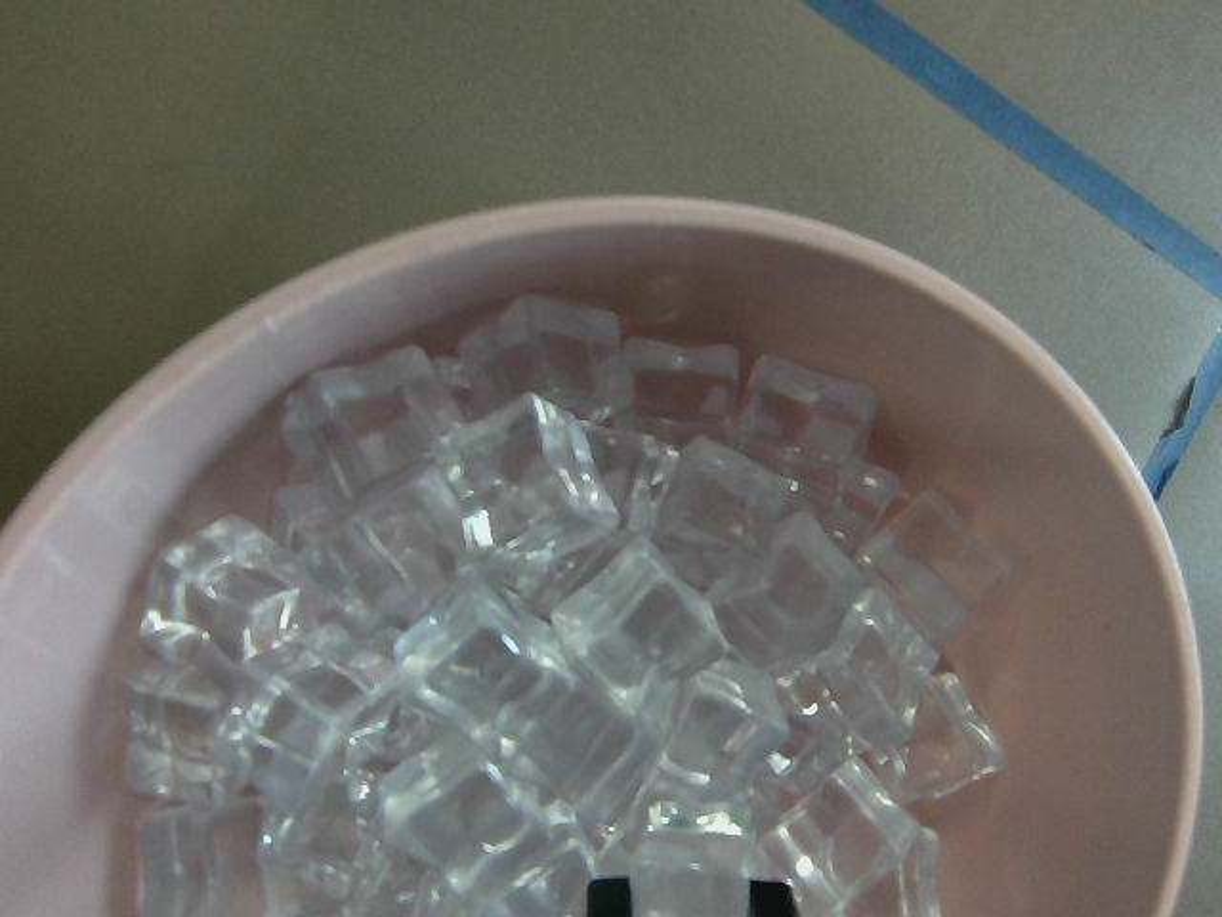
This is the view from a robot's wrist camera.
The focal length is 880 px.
(1) What's your best estimate of how long the ice at 367,421 is? [meters] Format: JSON
Solution: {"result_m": 0.029}
(2) Give me the width of the ice at 367,421, please. [meters] Format: JSON
Solution: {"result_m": 0.020}
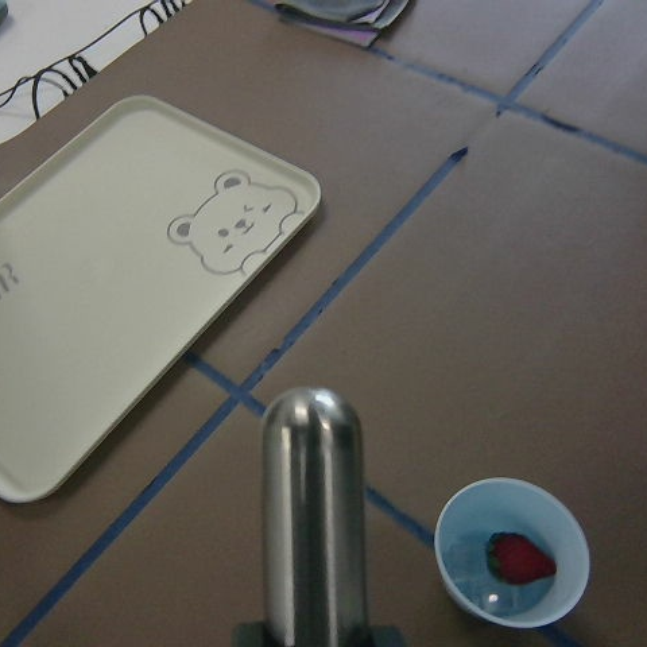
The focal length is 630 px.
(3) Give me the width of the strawberry at 514,560, please. [meters] Format: JSON
Solution: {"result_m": 0.039}
